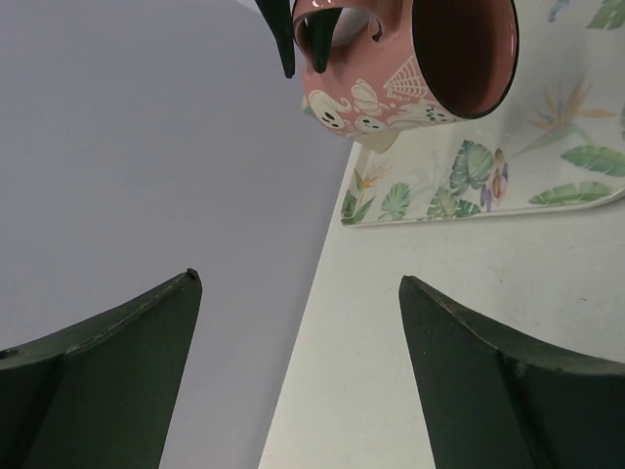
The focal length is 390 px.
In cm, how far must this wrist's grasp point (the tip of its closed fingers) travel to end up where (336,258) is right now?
47.8

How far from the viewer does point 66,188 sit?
55.9 cm

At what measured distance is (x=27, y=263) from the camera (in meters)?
0.53

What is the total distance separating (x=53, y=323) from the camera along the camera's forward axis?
21.24 inches

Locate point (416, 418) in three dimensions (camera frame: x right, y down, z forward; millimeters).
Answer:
(95, 160, 341)

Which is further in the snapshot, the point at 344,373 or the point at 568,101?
the point at 344,373

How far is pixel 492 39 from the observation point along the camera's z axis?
0.23 meters

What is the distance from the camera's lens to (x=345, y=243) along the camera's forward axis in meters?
0.61

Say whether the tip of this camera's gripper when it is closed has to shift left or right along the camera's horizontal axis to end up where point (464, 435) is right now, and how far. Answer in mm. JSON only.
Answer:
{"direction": "right", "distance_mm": 40}

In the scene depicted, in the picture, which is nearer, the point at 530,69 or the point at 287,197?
the point at 530,69

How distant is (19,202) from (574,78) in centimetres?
66.6

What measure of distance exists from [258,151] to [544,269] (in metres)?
0.52

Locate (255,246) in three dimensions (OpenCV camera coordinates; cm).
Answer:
(-9.6, 1.4, 66.9)

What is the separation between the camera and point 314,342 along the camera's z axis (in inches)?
23.24

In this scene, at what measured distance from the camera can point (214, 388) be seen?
0.62 m

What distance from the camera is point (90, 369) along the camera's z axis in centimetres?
8.0

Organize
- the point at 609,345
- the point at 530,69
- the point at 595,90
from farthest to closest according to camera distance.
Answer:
the point at 530,69
the point at 595,90
the point at 609,345

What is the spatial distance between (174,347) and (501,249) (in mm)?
283

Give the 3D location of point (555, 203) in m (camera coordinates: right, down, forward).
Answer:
(0.183, -0.026, 0.284)

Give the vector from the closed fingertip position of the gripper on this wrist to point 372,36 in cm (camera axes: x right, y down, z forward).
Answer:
(3.8, -12.6, 5.6)

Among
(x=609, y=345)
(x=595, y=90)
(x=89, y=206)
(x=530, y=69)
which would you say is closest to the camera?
(x=609, y=345)

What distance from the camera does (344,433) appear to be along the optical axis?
43.5cm

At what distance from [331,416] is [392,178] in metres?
0.32

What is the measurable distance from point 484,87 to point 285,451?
53.2 cm

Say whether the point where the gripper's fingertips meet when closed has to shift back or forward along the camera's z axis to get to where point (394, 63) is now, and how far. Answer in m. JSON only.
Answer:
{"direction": "forward", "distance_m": 0.055}

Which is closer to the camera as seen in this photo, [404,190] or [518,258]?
[518,258]

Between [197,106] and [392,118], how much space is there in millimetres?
490
